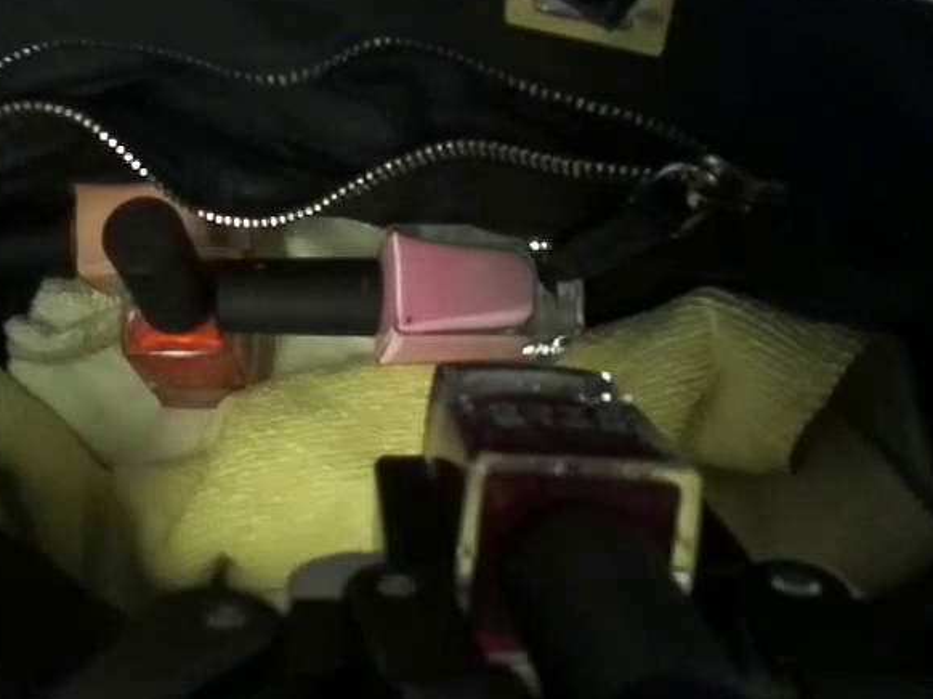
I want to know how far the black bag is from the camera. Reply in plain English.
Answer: 0.216 m.
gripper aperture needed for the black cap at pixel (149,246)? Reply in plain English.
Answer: 0.016 m wide.
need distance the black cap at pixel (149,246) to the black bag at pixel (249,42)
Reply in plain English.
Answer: roughly 0.048 m
